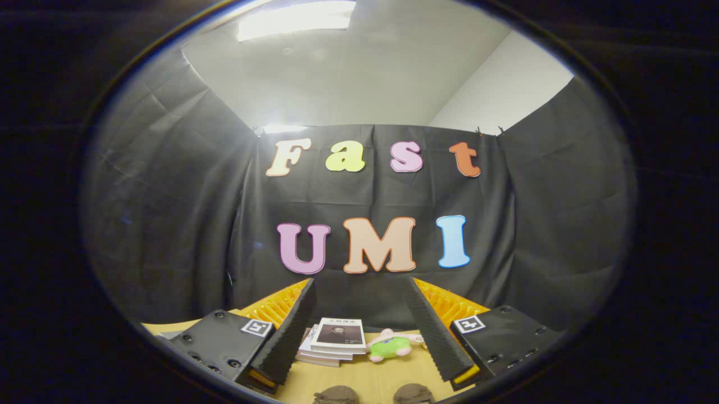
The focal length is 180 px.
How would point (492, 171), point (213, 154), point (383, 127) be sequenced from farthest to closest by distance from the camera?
point (383, 127) → point (492, 171) → point (213, 154)

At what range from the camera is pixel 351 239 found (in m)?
0.88

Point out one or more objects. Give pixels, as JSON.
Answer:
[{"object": "wooden table", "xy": [371, 379]}]

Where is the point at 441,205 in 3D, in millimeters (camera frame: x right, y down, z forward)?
(408, -24, 907)

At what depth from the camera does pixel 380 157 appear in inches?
40.34

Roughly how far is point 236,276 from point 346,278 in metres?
0.63

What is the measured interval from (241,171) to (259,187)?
0.684ft

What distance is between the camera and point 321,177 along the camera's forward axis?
1.00 meters

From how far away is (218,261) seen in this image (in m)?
0.73

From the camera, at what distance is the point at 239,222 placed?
2.953ft

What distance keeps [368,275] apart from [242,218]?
787mm

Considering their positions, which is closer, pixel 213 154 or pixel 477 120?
pixel 213 154

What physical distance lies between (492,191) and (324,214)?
3.176ft

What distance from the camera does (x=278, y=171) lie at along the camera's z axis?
1031 millimetres

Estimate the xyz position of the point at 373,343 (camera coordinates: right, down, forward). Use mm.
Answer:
(31, 517, 459)

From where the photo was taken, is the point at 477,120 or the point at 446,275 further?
the point at 477,120

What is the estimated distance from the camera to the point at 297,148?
1.09m

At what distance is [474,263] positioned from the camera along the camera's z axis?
2.562 feet
